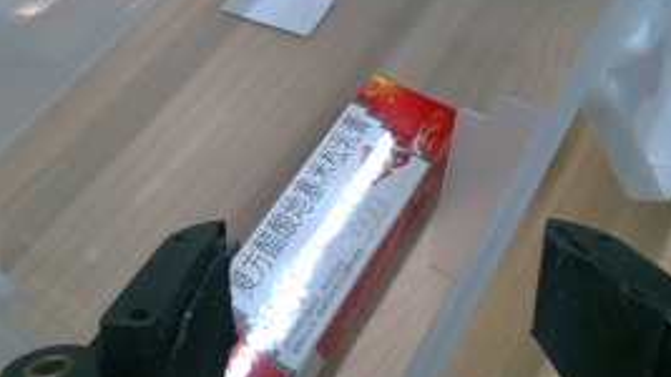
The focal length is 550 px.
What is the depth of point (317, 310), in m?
0.179
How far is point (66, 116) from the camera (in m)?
0.258
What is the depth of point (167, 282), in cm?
8.0
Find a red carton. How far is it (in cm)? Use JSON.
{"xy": [310, 260], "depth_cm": 18.6}
